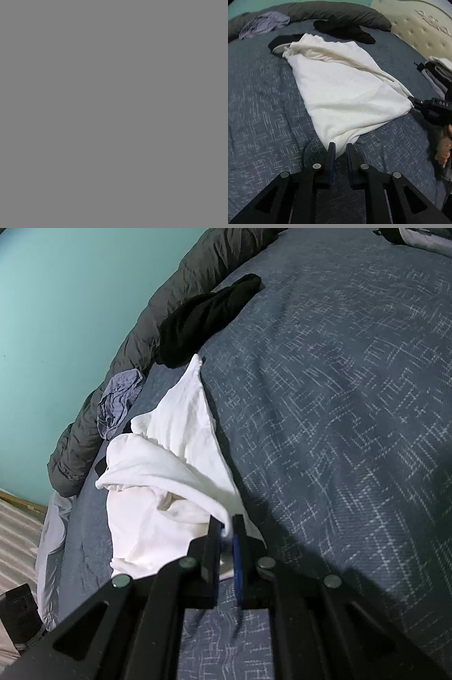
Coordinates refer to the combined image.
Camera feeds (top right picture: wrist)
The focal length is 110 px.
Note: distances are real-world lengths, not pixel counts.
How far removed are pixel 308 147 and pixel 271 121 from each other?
2.70 inches

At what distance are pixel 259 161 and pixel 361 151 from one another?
0.146 metres

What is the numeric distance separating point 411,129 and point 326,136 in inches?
6.98

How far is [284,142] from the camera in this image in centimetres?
12.6

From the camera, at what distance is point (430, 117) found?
0.588ft

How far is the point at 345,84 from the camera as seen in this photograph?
18.5 cm

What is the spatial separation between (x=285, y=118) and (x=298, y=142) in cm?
4.1

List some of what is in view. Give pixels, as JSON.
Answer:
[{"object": "blue bed", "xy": [245, 112]}]

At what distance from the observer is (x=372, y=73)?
213 millimetres

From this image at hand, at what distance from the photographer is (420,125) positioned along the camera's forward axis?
7.90 inches

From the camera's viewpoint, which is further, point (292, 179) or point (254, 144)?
point (254, 144)

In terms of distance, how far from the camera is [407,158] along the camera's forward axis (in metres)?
0.152

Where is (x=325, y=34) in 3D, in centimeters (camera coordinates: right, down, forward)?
(-5.9, -32.6, 35.8)

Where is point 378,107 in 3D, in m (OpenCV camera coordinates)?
(0.063, -0.007, 0.168)

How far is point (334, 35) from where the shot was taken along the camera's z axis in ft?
1.218

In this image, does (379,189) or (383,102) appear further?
(383,102)

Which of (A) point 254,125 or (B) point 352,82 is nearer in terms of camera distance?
(A) point 254,125

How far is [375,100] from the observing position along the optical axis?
173 mm
